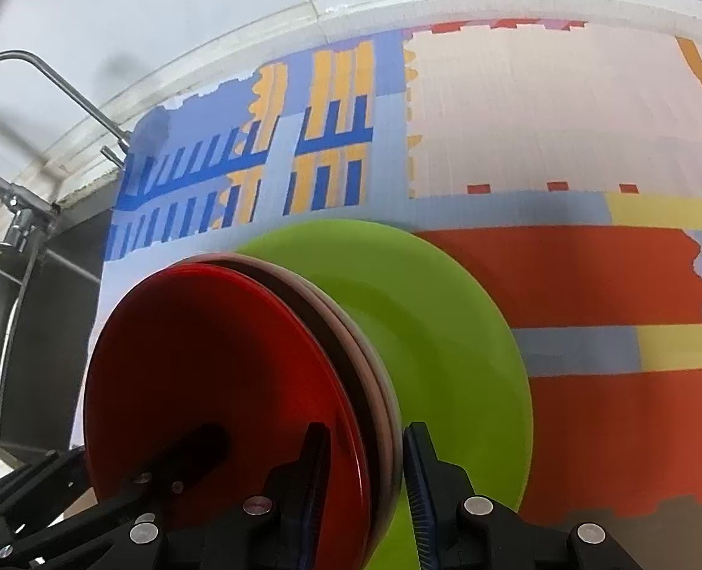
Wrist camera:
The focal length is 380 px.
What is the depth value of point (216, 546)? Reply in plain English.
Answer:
58 millimetres, roughly.
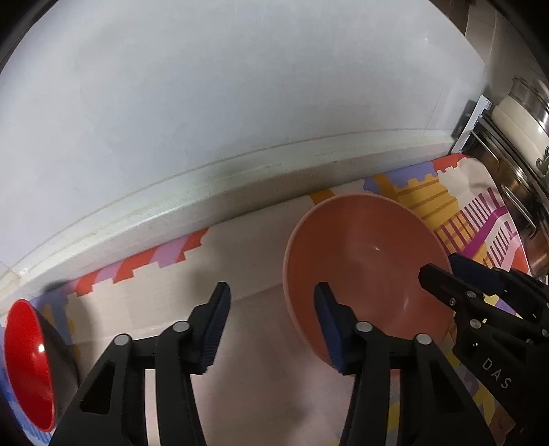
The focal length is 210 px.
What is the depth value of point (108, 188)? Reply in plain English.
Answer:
117 millimetres, roughly.
